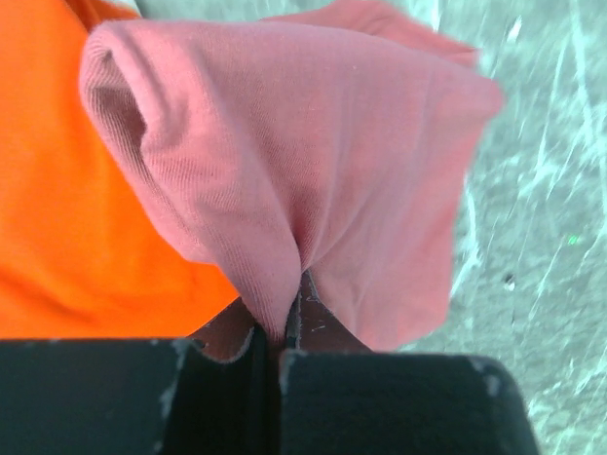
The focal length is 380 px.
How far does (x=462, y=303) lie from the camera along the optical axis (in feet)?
1.057

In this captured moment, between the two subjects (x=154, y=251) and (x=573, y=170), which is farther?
(x=573, y=170)

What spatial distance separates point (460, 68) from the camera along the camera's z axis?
0.257m

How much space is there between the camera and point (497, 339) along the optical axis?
1.083ft

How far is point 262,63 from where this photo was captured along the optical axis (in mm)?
118

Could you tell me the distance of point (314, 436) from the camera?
0.095 feet

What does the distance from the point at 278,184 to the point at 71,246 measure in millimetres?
154

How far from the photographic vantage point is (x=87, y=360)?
3.3 centimetres

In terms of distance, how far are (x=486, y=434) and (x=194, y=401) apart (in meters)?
0.028

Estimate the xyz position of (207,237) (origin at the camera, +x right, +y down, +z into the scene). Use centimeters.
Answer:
(-2.5, 0.3, 10.0)

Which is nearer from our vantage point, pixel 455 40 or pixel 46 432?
pixel 46 432

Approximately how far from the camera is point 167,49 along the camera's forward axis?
0.102m

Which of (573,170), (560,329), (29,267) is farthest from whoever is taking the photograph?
(560,329)

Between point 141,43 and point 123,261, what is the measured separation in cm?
15.6

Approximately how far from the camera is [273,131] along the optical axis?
12.5cm

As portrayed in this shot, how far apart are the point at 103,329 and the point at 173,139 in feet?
0.572

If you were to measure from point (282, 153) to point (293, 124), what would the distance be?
0.011m

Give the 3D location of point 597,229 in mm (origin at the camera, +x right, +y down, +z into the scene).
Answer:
(242, 2, 310)

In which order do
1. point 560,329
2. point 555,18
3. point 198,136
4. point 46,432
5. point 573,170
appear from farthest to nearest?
point 560,329 > point 573,170 > point 555,18 > point 198,136 > point 46,432

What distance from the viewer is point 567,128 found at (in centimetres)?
29.3

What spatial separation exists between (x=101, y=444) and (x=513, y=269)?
0.346m

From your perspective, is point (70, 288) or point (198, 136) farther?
point (70, 288)

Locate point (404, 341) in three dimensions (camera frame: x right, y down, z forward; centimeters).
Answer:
(8.2, 9.2, 30.8)
